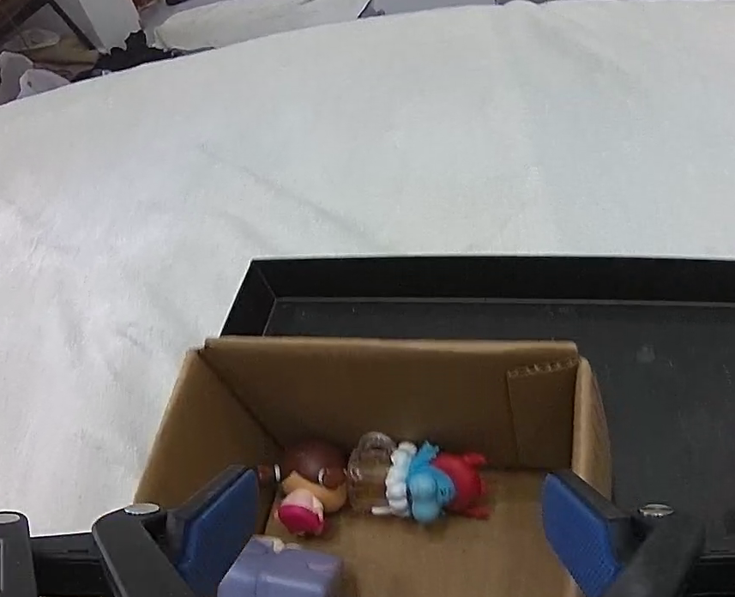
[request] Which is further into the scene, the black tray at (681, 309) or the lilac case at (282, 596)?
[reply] black tray
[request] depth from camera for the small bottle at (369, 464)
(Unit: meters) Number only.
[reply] 0.241
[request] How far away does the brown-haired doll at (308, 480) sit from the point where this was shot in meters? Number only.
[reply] 0.245
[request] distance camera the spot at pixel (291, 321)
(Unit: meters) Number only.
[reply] 0.339
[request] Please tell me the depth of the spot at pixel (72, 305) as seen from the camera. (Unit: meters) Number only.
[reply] 0.401
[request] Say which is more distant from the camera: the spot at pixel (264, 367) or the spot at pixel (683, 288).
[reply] spot at pixel (683, 288)
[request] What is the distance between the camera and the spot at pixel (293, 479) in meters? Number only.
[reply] 0.248
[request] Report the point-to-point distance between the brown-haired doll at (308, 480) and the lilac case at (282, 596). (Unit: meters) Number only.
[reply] 0.055
